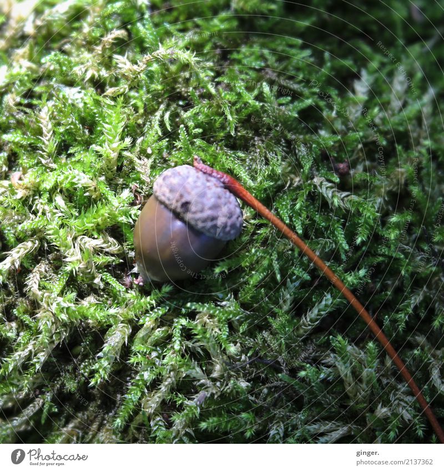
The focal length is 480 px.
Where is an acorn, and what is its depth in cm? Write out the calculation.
Position in the image: (183, 225)
Endpoints: (139, 282), (217, 180)
Span in the image = √((217 - 139)² + (282 - 180)²) = 128 px
Physical span ≈ 2.2 cm
Distance from the camera = focal length × physical span / span in the image = 480 × 2.2 / 128 = 8.2 cm
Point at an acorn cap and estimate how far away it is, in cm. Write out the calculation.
Position in the image: (200, 202)
Endpoints: (161, 174), (241, 228)
Span in the image = √((241 - 161)² + (228 - 174)²) = 97 px
Physical span ≈ 1.6 cm
Distance from the camera = focal length × physical span / span in the image = 480 × 1.6 / 97 = 7.9 cm
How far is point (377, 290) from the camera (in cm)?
8.6
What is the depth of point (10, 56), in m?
0.095
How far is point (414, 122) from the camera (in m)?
0.090
